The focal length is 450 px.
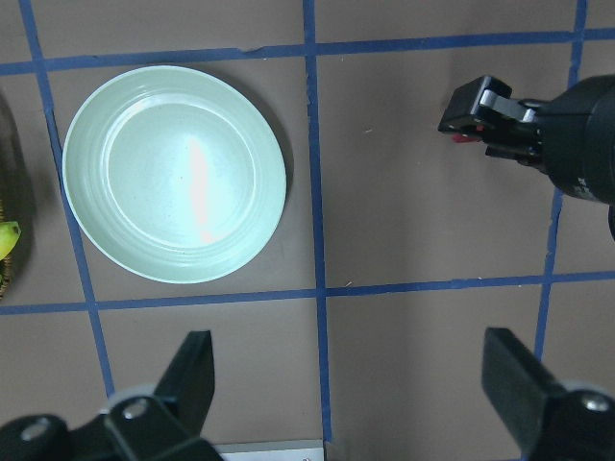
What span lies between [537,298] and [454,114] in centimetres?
26.9

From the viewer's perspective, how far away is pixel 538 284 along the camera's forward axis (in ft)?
1.554

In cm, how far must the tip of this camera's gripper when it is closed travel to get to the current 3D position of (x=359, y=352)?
34.9

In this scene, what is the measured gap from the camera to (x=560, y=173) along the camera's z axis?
0.258 meters

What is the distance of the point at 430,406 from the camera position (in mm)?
518

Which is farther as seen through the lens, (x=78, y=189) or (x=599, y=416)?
(x=78, y=189)

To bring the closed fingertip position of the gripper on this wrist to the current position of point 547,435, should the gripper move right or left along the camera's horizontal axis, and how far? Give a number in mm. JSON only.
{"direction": "right", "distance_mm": 31}

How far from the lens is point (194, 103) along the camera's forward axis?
1.302 feet

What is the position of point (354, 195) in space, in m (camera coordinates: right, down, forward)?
(0.038, -0.033, 0.437)

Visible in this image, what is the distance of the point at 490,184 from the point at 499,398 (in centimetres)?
34.0

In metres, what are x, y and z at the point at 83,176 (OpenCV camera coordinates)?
(-0.210, -0.048, 0.406)

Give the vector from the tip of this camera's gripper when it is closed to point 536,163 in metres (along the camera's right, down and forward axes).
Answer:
(0.134, -0.082, 0.136)

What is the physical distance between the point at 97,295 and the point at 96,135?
166mm

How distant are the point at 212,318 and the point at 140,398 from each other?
0.379m

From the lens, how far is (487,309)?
0.481 m

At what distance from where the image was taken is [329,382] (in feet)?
1.650

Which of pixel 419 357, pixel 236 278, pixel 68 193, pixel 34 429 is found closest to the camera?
pixel 34 429

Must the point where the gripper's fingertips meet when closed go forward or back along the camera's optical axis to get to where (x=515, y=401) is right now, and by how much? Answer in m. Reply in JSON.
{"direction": "back", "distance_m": 0.038}

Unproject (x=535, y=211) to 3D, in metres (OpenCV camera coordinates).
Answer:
(0.220, -0.018, 0.448)

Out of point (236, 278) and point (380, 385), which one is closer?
point (236, 278)

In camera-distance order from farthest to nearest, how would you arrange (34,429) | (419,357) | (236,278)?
(419,357), (236,278), (34,429)

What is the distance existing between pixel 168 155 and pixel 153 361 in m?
0.228

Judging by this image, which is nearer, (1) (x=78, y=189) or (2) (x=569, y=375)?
(1) (x=78, y=189)

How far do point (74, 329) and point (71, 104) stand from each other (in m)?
0.232

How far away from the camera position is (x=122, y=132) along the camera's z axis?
40.4 centimetres

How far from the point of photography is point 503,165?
1.417 ft

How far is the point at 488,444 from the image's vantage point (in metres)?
0.537
